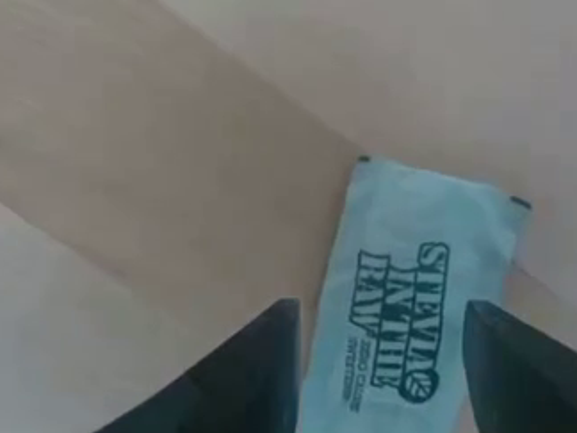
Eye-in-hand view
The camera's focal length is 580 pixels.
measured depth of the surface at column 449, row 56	4.0 in
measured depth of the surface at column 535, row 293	4.2 in
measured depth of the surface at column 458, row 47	3.9 in
